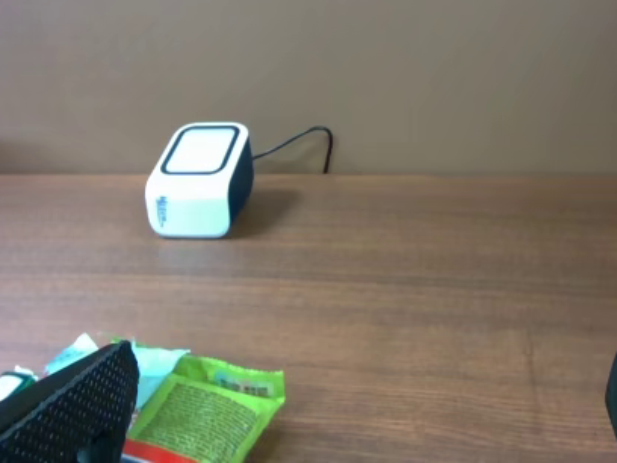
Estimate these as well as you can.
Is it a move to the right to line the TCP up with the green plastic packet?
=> No
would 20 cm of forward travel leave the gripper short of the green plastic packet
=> No
